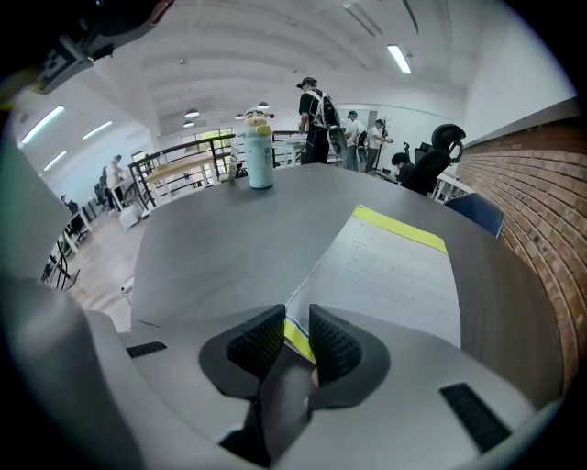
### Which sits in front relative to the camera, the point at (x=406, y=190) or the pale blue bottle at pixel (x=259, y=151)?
pale blue bottle at pixel (x=259, y=151)

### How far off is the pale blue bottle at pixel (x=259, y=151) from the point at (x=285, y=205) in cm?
16.4

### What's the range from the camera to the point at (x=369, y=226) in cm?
22.1

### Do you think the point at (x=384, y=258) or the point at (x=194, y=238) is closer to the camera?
point at (x=384, y=258)

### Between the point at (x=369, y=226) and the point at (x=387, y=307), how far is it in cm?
14.0

